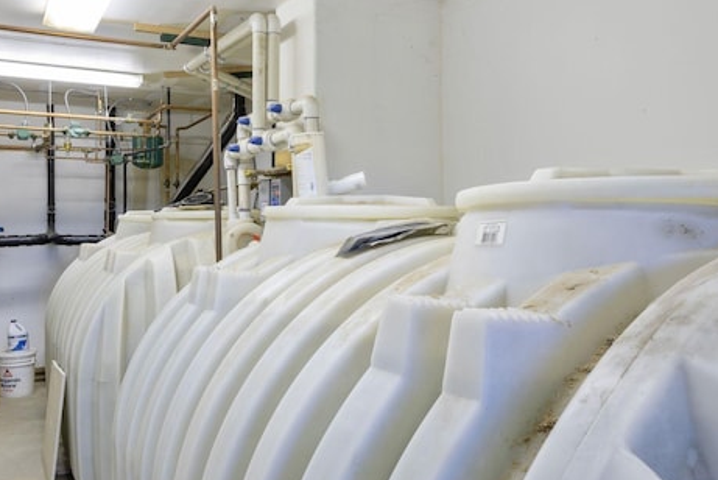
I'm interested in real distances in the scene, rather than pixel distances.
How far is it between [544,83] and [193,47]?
2685 mm

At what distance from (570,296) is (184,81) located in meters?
5.51

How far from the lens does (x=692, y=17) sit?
2568mm

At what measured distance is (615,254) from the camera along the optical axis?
1017 millimetres

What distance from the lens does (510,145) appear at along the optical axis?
3.41 meters

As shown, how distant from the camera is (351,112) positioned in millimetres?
3679

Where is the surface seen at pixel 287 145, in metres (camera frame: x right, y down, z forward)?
(-0.40, -0.52, 3.71)

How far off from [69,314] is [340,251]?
2913mm

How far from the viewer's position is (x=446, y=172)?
3.91 m

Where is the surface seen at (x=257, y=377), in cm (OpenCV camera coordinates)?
(-22, 30, 145)

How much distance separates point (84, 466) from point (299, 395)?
2.33m

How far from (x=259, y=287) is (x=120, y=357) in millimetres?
1479

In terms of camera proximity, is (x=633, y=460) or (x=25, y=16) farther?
(x=25, y=16)

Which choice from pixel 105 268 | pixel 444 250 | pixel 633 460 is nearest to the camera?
pixel 633 460

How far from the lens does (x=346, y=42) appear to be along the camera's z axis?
3.67 meters

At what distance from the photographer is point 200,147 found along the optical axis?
739cm

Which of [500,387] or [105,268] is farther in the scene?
[105,268]

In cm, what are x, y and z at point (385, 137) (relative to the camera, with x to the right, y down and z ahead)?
(15, -57, 378)

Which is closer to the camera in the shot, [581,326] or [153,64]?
[581,326]

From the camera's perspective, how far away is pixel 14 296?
21.4 feet

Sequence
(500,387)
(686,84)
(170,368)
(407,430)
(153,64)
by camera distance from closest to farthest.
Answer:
1. (500,387)
2. (407,430)
3. (170,368)
4. (686,84)
5. (153,64)

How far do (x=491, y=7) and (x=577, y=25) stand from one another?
0.64m

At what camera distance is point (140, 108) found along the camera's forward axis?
7.19 meters
